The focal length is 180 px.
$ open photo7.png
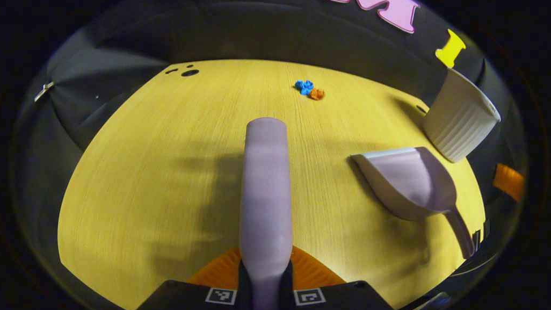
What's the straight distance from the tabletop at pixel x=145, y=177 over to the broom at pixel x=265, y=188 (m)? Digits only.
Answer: 0.193
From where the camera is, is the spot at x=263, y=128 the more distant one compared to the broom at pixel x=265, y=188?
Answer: yes
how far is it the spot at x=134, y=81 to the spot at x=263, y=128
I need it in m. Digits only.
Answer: 0.628
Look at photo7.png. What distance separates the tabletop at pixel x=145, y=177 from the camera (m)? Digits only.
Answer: 0.191
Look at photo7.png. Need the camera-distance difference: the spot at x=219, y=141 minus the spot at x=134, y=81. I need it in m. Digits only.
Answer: -0.162
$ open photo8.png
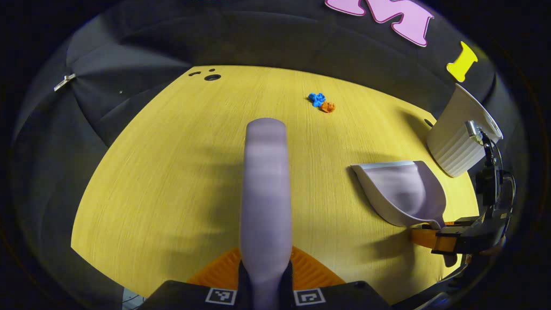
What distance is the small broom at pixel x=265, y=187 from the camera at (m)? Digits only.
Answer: 0.115
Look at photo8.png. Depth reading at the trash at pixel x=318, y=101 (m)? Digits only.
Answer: 0.401
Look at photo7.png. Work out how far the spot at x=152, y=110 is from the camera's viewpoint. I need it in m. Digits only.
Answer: 0.288
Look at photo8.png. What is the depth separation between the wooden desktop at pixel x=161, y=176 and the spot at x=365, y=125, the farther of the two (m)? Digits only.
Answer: 0.144
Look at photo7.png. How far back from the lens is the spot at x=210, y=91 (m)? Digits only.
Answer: 0.340
